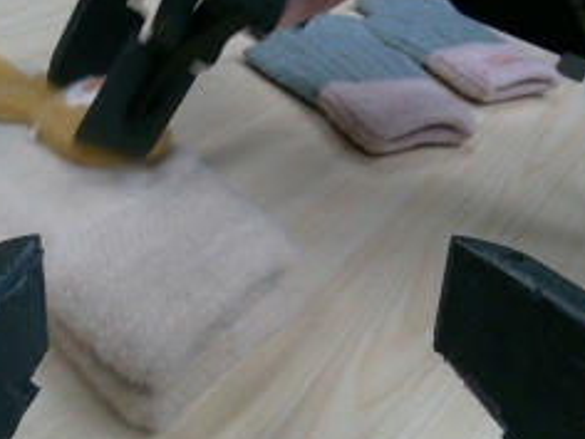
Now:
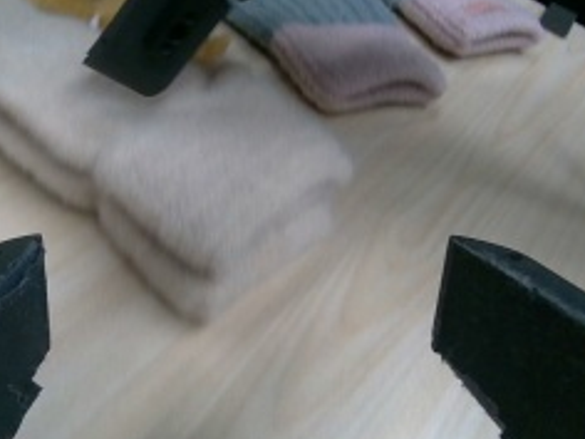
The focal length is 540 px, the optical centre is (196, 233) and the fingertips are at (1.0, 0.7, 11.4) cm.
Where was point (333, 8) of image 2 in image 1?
[369, 67]
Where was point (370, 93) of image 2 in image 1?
[410, 135]
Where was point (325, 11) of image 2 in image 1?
[363, 70]
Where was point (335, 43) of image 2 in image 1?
[375, 95]
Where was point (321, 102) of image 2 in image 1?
[367, 145]
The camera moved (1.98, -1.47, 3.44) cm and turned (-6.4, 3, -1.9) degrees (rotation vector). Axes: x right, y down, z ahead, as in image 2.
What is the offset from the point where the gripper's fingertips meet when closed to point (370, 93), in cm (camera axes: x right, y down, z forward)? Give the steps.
In image 1: (410, 135)
Lens distortion: small
Without the rotation = (410, 135) rotated by (6.4, -3, 1.9) degrees = (387, 81)
Disparity in x = 387 − 370 = 17 px
Pixels from centre = 387 − 196 = 191 px
Depth = (focal length × move right − pixels from centre × move ahead) ÷ disparity = (540 × 1.98 − 191 × 3.44) ÷ 17 = (1069.2 − 657.04) ÷ 17 = 412.16 ÷ 17 = 24.2 cm
Right of the camera = (x − centre x) × depth ÷ focal length = (370 − 196) × 24.2 ÷ 540 = 7.8 cm
Down from the camera = (y − centre y) × depth ÷ focal length = (93 − 233) × 24.2 ÷ 540 = -6.3 cm
Offset = (right, down, depth) − fingertips = (7.8, -6.3, 24.2) − (1.0, 0.7, 11.4) = (6.8, -7.0, 12.8) cm
Would the fingertips close on that exact spot? no
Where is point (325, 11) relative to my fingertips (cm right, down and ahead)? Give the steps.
In image 1: (363, 70)
Lens distortion: small
Without the rotation = (363, 70) rotated by (6.4, -3, 1.9) degrees = (345, 10)
Disparity in x = 345 − 325 = 20 px
Pixels from centre = 345 − 196 = 149 px
Depth = (focal length × move right − pixels from centre × move ahead) ÷ disparity = (540 × 1.98 − 149 × 3.44) ÷ 20 = (1069.2 − 512.56) ÷ 20 = 556.64 ÷ 20 = 27.8 cm
Right of the camera ≈ 6.8 cm
Down from the camera ≈ -11.6 cm
Offset = (right, down, depth) − fingertips = (6.8, -11.6, 27.8) − (1.0, 0.7, 11.4) = (5.8, -12.3, 16.4) cm
Would the fingertips close on that exact spot? no
